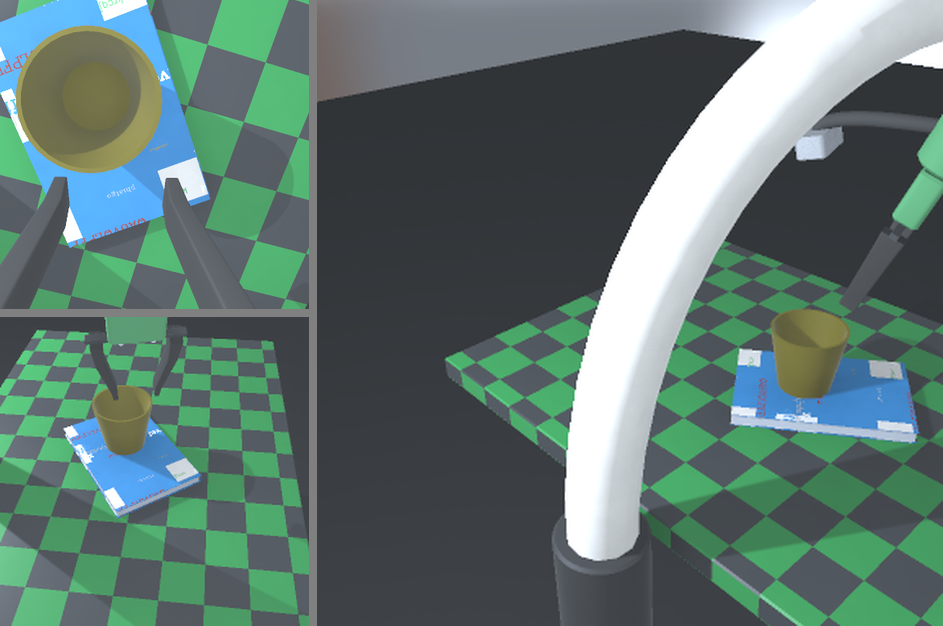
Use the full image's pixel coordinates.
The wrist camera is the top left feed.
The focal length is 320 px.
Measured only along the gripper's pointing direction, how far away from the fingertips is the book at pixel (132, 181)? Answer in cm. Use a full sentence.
In the pointing direction, the distance still to close between the jaws and the book at pixel (132, 181) is 9.8 cm.
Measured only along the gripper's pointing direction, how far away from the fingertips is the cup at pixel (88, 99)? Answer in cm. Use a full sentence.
In the pointing direction, the distance still to close between the jaws and the cup at pixel (88, 99) is 12.1 cm.
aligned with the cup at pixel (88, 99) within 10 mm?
no
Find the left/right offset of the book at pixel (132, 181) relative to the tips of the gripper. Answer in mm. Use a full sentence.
Seen from the wrist camera, the book at pixel (132, 181) is offset from the fingertips by 12 mm right.
